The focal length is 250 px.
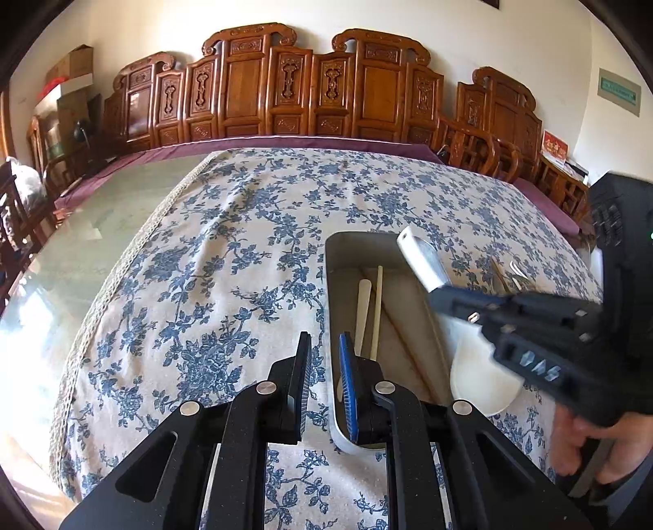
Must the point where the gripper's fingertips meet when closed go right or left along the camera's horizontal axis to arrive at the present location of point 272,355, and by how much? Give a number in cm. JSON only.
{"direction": "left", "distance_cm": 4.9}

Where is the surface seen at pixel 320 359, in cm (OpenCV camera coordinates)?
(-0.5, 7.4, 21.8)

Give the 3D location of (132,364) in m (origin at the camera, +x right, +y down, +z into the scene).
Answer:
(-0.196, 0.089, 0.188)

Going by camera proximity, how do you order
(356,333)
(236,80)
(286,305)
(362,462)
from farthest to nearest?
(236,80)
(286,305)
(356,333)
(362,462)

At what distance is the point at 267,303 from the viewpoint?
0.260 m

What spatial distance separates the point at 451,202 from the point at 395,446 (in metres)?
0.527

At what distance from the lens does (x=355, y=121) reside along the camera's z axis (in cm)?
110.2

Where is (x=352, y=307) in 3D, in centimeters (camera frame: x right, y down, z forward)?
(2.7, 3.1, 26.1)

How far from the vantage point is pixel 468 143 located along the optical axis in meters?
0.827

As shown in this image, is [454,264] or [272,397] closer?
[272,397]

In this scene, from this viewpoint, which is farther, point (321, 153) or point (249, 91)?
point (249, 91)

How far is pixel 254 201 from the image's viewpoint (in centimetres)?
40.6

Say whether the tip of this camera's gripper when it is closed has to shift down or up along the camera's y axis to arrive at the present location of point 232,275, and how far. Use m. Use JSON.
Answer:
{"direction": "up", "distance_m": 0.037}

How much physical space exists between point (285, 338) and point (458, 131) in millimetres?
1153

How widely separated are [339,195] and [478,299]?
0.347 meters

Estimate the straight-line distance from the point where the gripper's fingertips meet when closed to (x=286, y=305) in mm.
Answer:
136

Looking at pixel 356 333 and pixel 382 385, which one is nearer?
pixel 382 385

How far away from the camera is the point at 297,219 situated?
0.370m

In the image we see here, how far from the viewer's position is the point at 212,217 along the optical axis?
0.363 meters

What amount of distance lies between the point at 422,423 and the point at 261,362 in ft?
0.583

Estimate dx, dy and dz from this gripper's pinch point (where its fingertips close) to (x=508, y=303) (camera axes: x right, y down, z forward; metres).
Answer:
(0.119, -0.018, 0.001)

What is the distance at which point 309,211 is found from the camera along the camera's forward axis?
0.384 metres

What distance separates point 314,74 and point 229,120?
19.77 inches

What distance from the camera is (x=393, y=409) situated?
69 millimetres

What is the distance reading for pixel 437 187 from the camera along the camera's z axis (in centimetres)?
51.2

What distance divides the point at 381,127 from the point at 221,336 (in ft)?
4.213

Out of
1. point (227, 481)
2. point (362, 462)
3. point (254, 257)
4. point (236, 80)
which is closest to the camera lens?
point (227, 481)
